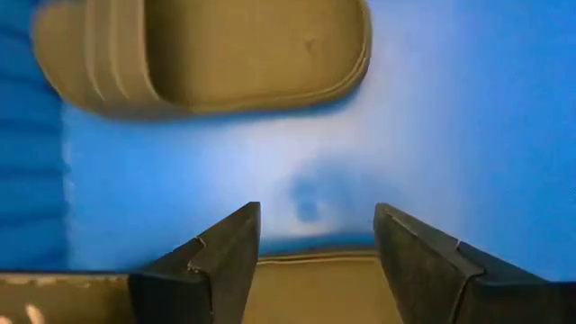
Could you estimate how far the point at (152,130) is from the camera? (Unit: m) About 0.228 m
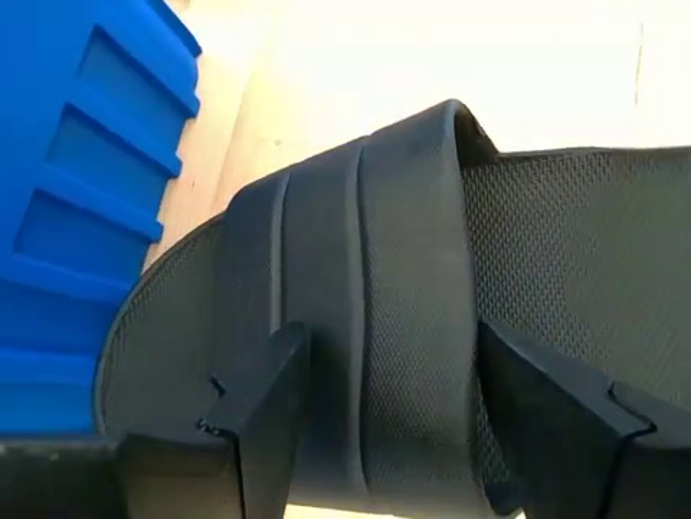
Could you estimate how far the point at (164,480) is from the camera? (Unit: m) About 0.037 m
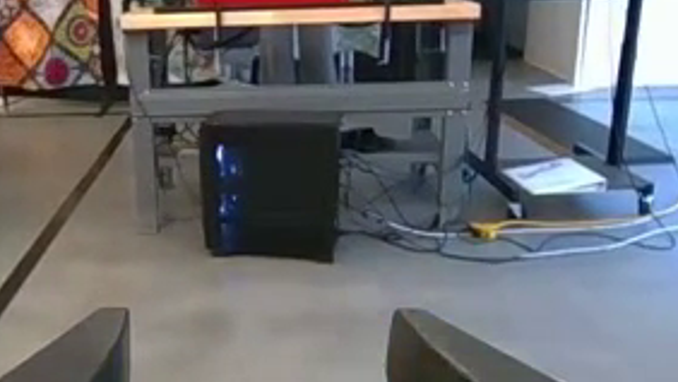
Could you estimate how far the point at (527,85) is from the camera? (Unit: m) About 5.598 m
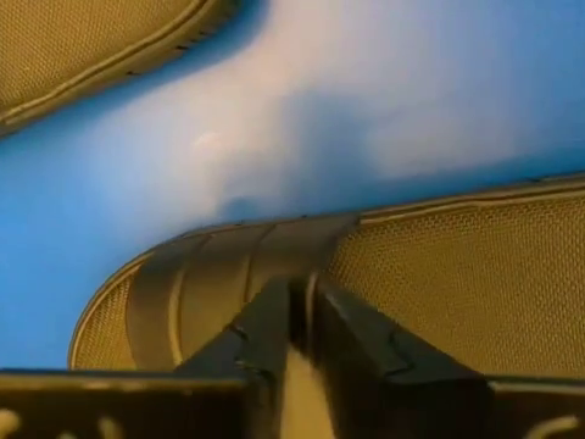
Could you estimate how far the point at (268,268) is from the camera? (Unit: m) About 0.107 m
